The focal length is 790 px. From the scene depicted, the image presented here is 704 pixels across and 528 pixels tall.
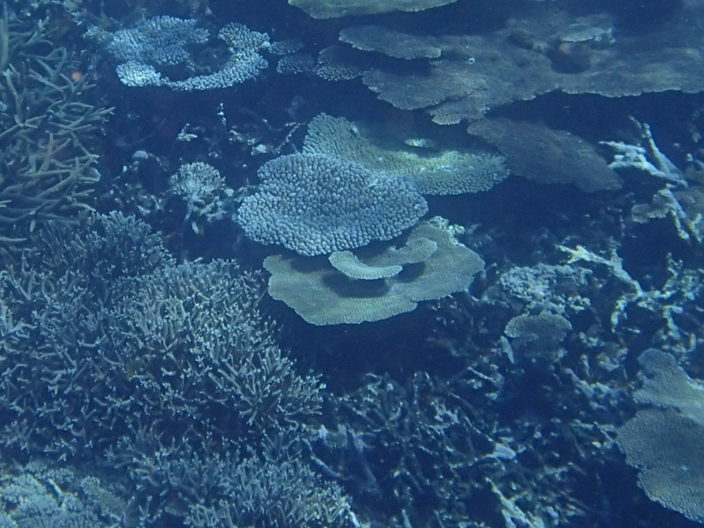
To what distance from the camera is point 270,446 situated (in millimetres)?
3966

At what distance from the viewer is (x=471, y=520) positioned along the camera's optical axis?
397 cm

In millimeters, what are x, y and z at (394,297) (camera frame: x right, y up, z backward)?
(188, -145, -4200)

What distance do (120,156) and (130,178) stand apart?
0.78ft

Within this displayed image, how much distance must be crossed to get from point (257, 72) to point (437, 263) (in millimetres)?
1745

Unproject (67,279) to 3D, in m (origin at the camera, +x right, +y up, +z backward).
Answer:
(-1.62, -0.08, -4.36)

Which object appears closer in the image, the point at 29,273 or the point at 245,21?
the point at 29,273

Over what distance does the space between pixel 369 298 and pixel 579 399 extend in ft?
3.60

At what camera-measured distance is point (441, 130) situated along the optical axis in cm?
494

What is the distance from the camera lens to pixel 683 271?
16.0 feet

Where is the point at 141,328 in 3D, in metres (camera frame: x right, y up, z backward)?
(-1.10, -0.32, -4.08)

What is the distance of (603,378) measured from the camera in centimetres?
439

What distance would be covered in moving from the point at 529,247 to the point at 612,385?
92cm

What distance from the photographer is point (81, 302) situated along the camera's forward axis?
4.26 m

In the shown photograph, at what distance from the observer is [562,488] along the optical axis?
13.3 feet

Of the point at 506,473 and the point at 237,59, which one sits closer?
the point at 506,473

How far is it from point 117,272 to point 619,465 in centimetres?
272

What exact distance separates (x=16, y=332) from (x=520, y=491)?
258 cm

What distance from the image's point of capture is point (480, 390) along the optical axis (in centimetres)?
434

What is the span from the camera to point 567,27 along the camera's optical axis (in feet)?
17.6
